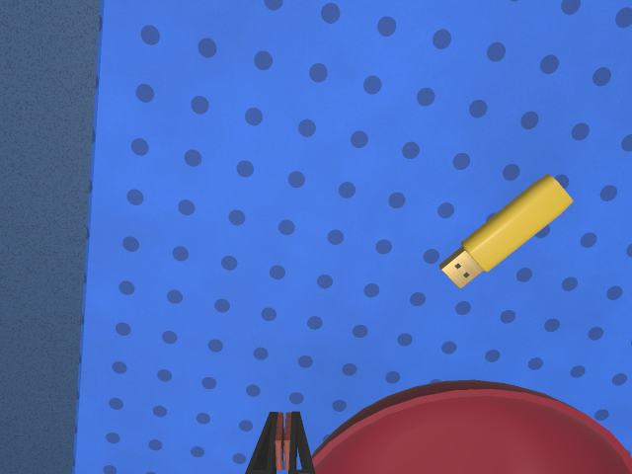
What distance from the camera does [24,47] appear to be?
988 millimetres

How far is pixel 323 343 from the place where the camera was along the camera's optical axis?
21.6cm

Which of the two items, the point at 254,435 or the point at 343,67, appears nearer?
the point at 343,67

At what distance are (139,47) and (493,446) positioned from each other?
0.221 m

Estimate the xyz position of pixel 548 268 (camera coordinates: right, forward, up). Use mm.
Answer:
(93, 204, -13)

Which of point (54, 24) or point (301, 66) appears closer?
point (301, 66)

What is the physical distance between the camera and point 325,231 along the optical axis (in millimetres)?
198

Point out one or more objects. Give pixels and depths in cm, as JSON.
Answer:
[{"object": "USB stick", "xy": [507, 230], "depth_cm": 18.8}]

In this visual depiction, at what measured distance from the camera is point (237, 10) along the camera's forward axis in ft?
0.559

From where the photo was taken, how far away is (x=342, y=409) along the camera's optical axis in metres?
0.228

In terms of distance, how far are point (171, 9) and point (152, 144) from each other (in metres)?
0.047

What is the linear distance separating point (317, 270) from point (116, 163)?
0.284 ft

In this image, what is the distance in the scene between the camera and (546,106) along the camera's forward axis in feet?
0.596

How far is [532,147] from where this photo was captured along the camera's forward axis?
18.7cm

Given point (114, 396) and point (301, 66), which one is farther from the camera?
point (114, 396)

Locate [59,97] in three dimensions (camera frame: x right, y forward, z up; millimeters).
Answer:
(-516, 1021, 281)

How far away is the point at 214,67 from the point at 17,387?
4.493 ft

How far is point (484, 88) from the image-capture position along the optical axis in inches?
7.07
